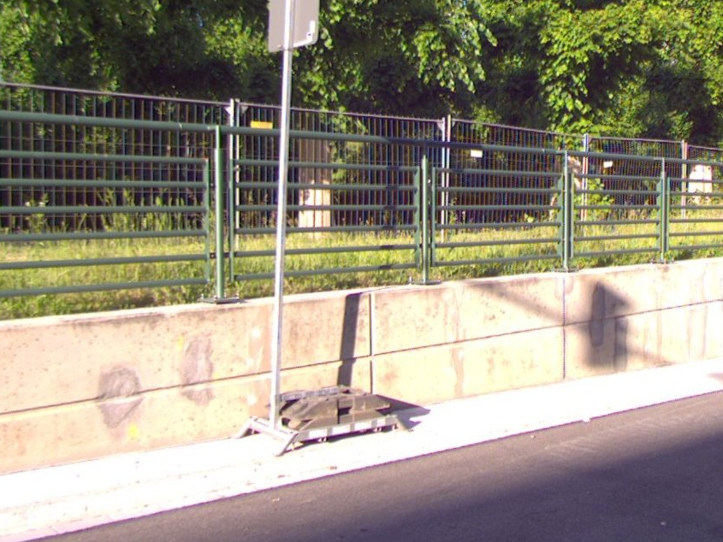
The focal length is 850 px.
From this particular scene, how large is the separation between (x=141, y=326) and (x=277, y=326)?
890 millimetres

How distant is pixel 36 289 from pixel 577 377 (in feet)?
16.4

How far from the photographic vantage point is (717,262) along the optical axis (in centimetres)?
1029

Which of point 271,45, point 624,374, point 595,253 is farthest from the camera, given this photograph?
point 595,253

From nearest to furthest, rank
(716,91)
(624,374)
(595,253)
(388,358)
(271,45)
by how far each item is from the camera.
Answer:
(271,45)
(388,358)
(624,374)
(595,253)
(716,91)

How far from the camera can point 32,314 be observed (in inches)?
213

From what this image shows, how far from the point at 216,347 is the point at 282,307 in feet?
1.74

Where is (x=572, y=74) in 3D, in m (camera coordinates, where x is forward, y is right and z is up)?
(19.27, 4.92, 4.38)

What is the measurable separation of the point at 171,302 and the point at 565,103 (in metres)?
15.8

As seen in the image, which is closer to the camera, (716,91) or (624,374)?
(624,374)

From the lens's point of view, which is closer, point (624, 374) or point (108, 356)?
point (108, 356)

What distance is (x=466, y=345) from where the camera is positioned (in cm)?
747

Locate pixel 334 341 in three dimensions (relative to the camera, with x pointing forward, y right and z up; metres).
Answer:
(6.59, -0.20, -0.52)

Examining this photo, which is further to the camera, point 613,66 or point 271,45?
point 613,66

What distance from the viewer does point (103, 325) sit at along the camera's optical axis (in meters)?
5.47

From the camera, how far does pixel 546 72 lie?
19469 millimetres

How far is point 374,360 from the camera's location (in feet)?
22.4

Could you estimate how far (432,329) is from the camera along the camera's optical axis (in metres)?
7.19

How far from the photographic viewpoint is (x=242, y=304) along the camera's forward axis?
238 inches

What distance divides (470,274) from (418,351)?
1.62 metres

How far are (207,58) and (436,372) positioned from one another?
1496cm

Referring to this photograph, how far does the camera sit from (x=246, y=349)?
609 cm

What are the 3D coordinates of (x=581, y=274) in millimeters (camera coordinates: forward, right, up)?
(8549, 2264, -38)
